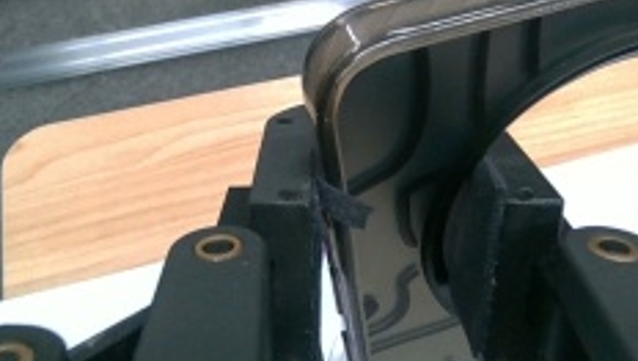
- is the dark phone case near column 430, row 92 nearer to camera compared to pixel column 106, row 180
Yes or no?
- Yes.
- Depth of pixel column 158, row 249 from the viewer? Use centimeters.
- I'd say 29.1 cm.
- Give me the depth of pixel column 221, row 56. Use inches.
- 47.3 in, roughly.
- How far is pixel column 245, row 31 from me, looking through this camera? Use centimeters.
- It's about 122.5 cm away.
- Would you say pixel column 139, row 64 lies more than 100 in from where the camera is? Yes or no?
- No.
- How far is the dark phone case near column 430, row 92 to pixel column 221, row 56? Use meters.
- It's about 1.163 m.
